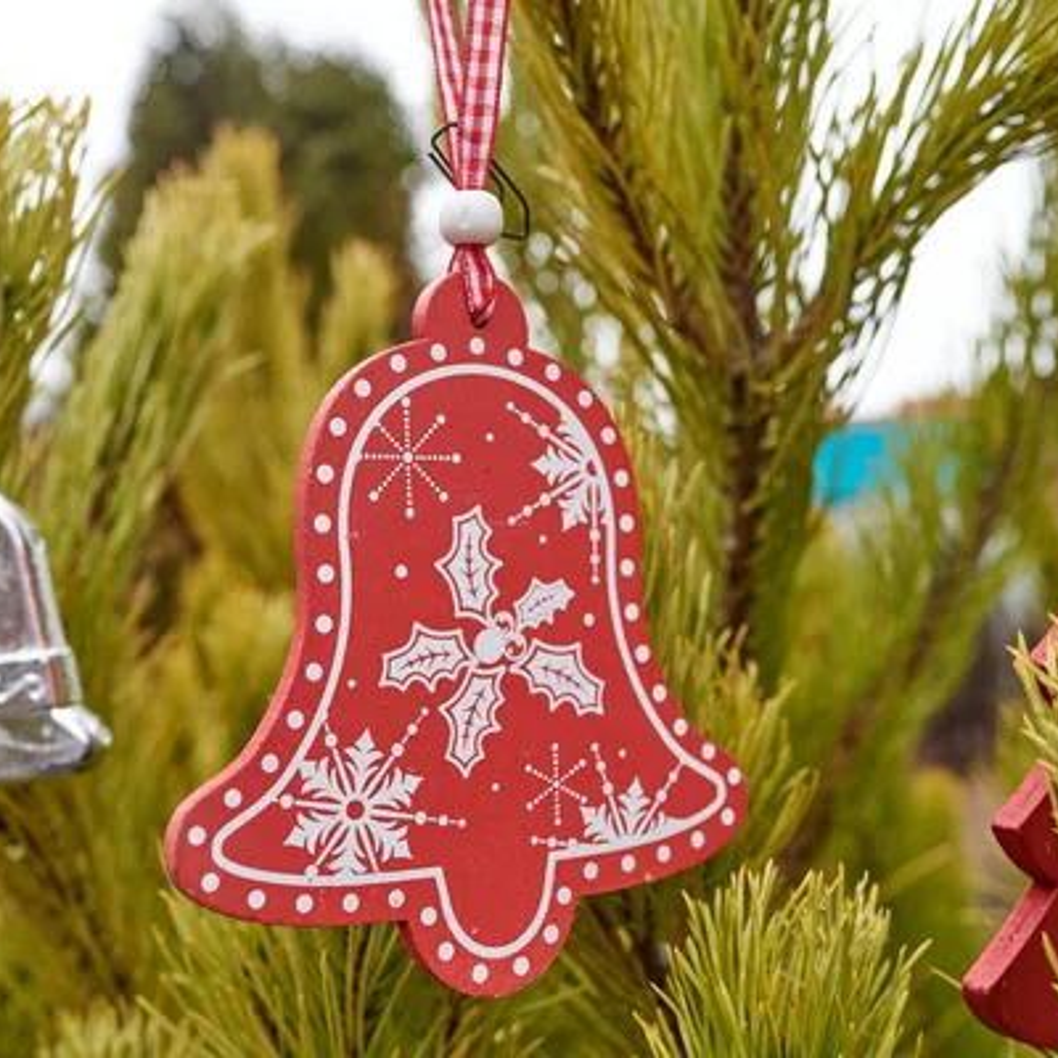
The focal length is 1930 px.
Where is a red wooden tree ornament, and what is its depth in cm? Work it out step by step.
Location: (458, 673)
Endpoints: (437, 974), (501, 286)
Size in pixels = √((501 - 437)² + (974 - 286)²) = 691 px
True size ≈ 10.3 cm
Distance = focal length · true size / size in pixels = 1930 · 10.3 / 691 = 28.8 cm
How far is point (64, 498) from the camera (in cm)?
36.4
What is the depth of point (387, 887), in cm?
28.0
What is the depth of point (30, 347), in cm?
34.0
